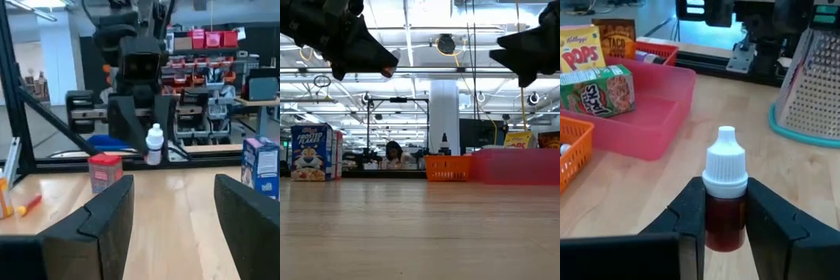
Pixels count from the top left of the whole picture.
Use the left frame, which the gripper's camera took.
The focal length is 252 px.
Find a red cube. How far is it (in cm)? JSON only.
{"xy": [106, 169], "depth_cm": 53.2}
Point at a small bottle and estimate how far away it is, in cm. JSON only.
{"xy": [154, 144], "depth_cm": 26.1}
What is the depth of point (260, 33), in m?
4.473
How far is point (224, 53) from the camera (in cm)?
214.5
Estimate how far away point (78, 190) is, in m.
0.588
